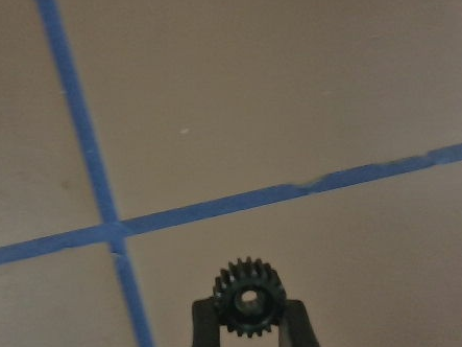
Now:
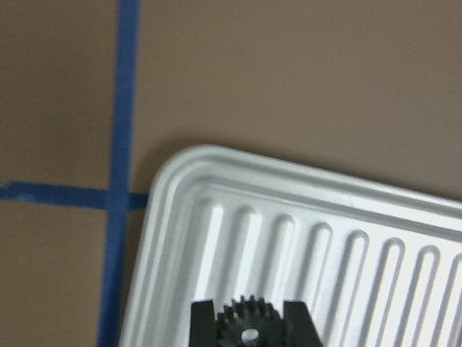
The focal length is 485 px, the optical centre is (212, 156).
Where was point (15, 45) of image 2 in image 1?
[407, 44]
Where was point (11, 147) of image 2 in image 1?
[422, 126]
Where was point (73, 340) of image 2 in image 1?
out of view
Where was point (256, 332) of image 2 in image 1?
on the gripper
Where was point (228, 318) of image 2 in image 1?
on the gripper
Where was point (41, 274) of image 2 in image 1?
out of view
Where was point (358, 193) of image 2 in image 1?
out of view
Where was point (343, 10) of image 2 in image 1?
out of view
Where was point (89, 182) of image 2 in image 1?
out of view
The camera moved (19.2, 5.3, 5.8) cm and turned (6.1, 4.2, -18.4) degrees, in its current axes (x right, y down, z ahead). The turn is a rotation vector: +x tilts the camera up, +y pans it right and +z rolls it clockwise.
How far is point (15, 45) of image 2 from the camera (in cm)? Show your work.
Same point in image 1: (407, 44)
Lens distortion: small
With the camera's turn undone = (407, 44) rotated by (-6.1, -4.2, 18.4) degrees = (381, 157)
Shift in x = 381 − 15 = 366 px
Pixels from centre = 381 − 212 = 169 px
Depth = (focal length × move right − pixels from centre × move ahead) / shift = (485 × 19.2 − 169 × 5.8) / 366 = (9312 − 980.2) / 366 = 8331.8 / 366 = 22.8 cm
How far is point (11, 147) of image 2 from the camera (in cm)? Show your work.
Same point in image 1: (422, 126)
Lens distortion: small
With the camera's turn undone = (422, 126) rotated by (-6.1, -4.2, 18.4) degrees = (373, 238)
Shift in x = 373 − 11 = 362 px
Pixels from centre = 373 − 212 = 161 px
Depth = (focal length × move right − pixels from centre × move ahead) / shift = (485 × 19.2 − 161 × 5.8) / 362 = (9312 − 933.8) / 362 = 8378.2 / 362 = 23.1 cm
